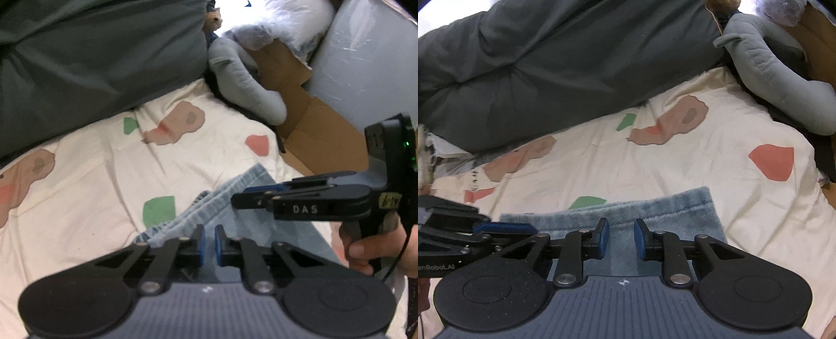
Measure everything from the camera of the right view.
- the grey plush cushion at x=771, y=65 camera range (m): 0.196
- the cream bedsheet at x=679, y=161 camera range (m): 0.258
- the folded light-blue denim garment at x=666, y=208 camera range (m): 0.136
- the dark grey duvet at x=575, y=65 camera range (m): 0.309
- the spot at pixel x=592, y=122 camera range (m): 0.381
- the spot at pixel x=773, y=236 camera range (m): 0.170
